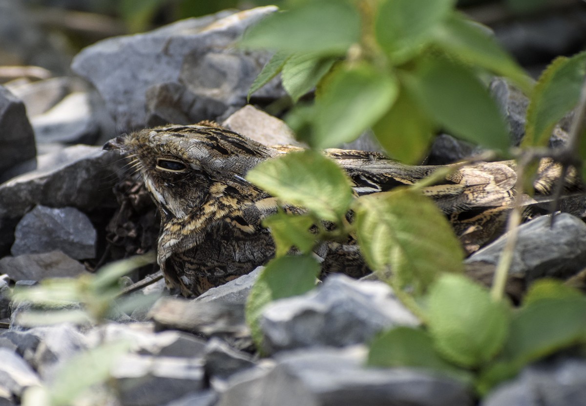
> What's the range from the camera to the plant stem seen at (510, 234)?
0.475 m
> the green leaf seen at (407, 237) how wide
0.041 m
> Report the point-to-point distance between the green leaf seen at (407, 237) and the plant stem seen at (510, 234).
0.055 m
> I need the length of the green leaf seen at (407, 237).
0.060 m
